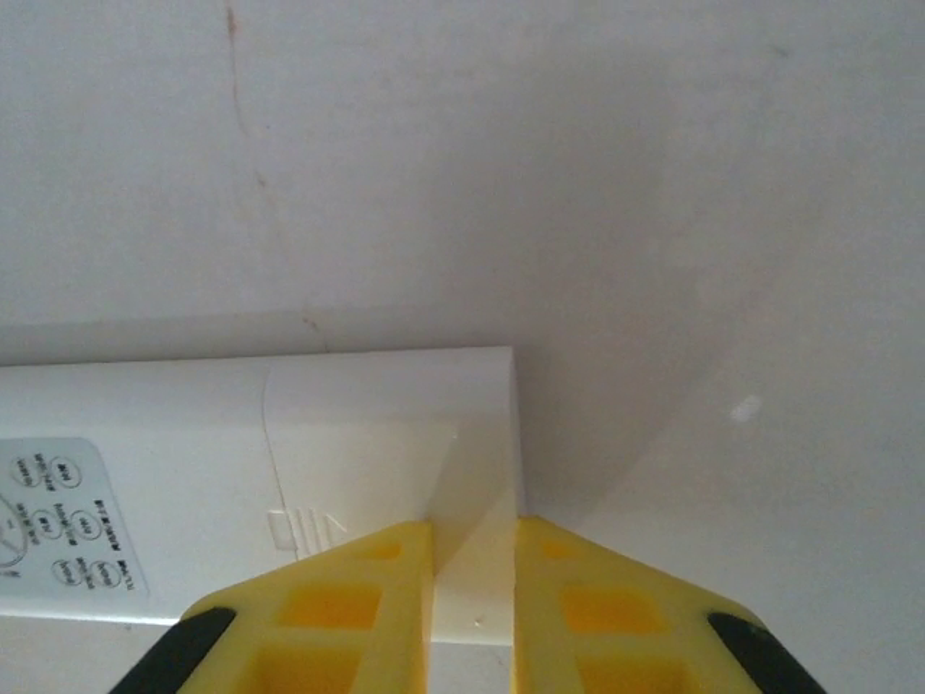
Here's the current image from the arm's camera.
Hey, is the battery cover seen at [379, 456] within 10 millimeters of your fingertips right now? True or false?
false

